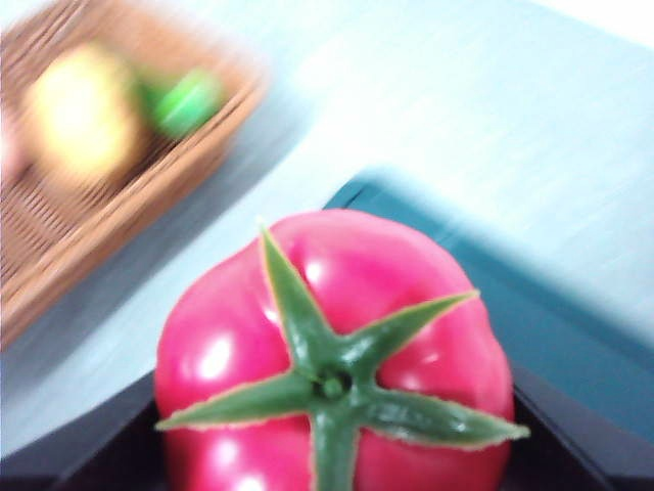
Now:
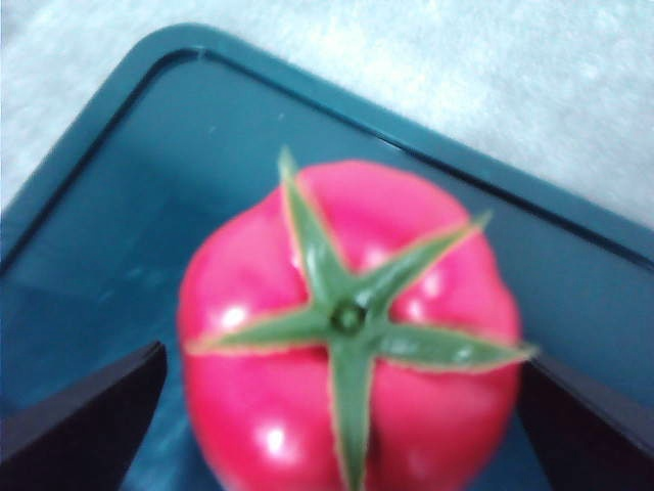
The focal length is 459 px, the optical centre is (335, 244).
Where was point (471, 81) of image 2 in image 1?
[527, 215]
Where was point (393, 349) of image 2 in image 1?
moved
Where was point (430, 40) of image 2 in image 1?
[506, 192]
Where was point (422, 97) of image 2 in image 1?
[501, 220]
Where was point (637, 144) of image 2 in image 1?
[612, 259]
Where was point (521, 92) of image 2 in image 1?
[553, 225]
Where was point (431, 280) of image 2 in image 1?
moved
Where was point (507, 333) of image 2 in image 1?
moved
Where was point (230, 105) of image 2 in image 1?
[401, 211]
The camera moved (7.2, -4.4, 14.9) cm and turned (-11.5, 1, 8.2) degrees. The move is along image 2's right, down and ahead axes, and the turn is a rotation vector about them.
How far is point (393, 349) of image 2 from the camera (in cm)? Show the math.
In image 1: it moved, so can't triangulate
Depth ≈ 7.9 cm
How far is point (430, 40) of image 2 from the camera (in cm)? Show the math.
In image 1: (506, 192)
Lens distortion: small
Corrected for the turn = (506, 192) rotated by (11.5, -1, -8.2) degrees = (489, 71)
Disparity in x = 489 - 430 = 59 px
Pixels from centre = 489 - 335 = 154 px
Depth = (focal length × move right - pixels from centre × move ahead) / disparity = (459 × 7.2 - 154 × 14.9) / 59 = (3304.8 - 2294.6) / 59 = 1010.2 / 59 = 17.1 cm
